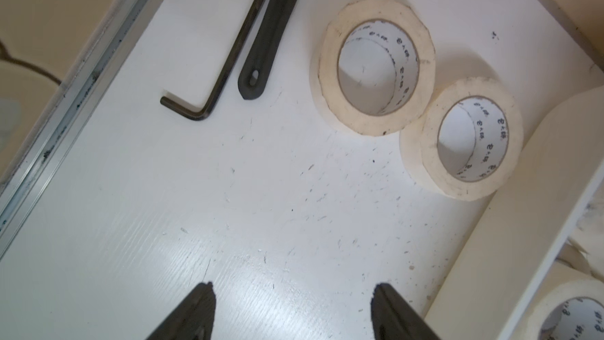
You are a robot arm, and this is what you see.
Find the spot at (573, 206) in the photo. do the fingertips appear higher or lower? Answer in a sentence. In the photo, the fingertips appear lower than the spot at (573, 206).
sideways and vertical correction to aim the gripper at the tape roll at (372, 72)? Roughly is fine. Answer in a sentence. Go 84 mm to the right and 60 mm up.
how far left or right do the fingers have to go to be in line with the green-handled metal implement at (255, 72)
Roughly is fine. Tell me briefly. Maybe 38 mm to the left.
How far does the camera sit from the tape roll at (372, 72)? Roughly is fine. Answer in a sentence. It's about 246 mm away.
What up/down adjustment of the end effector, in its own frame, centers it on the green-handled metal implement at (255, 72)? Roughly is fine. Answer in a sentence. Nudge it 62 mm up.
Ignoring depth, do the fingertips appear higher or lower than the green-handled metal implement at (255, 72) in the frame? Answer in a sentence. The fingertips are lower in the frame.
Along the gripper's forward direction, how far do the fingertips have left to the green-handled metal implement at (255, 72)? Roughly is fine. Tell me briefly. About 180 mm, forward only.
